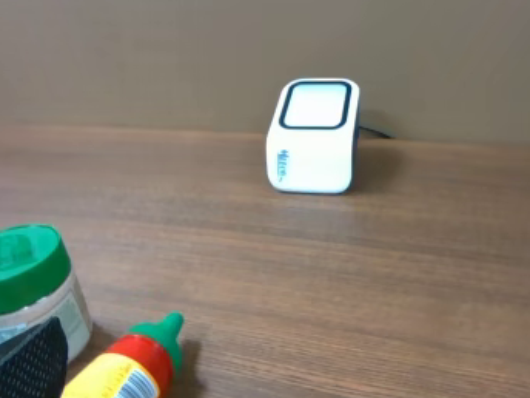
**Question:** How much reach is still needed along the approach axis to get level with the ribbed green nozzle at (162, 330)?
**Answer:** ~170 millimetres

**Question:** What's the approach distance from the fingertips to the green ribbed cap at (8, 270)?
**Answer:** ~171 millimetres

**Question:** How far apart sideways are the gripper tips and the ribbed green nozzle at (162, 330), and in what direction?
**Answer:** 92 millimetres left

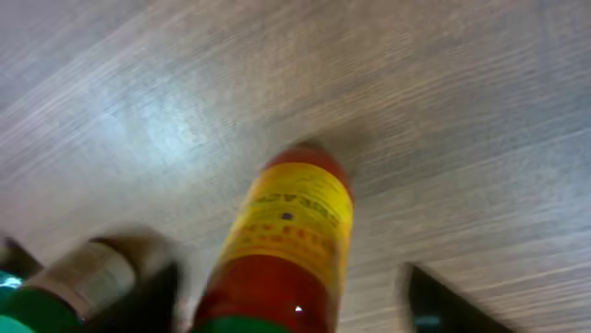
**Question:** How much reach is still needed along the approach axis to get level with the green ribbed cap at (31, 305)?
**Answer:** ~65 millimetres

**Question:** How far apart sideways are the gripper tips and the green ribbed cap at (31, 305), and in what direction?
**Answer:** 170 millimetres left

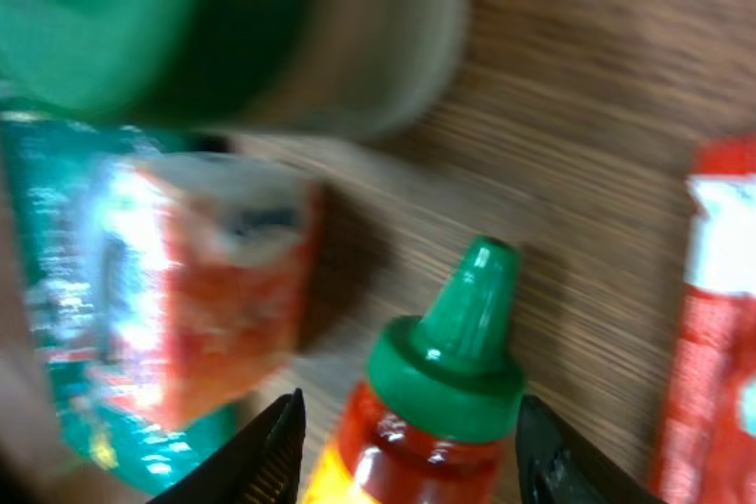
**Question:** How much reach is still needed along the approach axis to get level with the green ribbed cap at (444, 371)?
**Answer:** ~13 millimetres

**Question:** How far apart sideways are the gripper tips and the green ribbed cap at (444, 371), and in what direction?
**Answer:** 8 millimetres right

